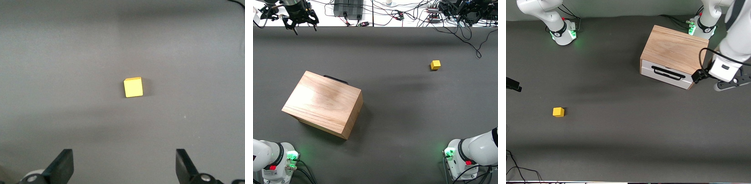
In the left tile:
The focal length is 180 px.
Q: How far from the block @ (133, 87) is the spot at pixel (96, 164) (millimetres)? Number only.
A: 324
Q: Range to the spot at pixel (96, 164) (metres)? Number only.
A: 0.63
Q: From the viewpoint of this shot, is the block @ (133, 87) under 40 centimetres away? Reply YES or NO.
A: NO
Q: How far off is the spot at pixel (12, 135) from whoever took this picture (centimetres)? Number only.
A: 65
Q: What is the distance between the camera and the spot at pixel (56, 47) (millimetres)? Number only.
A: 568
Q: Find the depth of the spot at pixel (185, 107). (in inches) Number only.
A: 22
